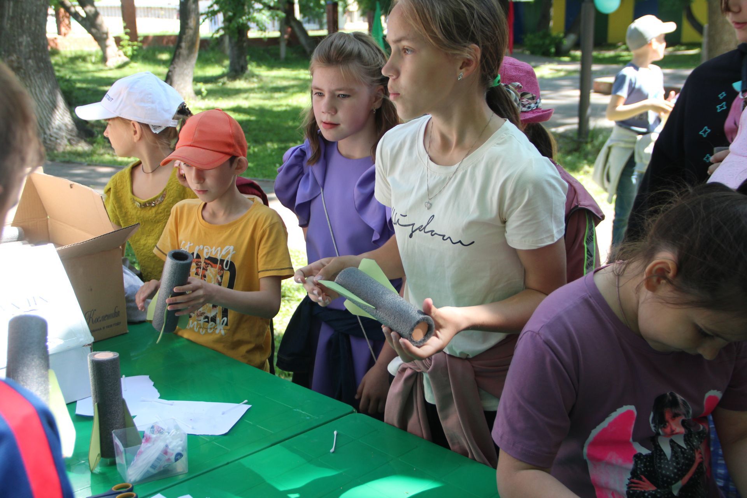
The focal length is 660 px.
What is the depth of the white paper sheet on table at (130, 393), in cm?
185.1
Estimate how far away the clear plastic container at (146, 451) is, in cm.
147.2
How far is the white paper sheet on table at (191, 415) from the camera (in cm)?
173.1
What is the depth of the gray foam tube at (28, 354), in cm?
122.7
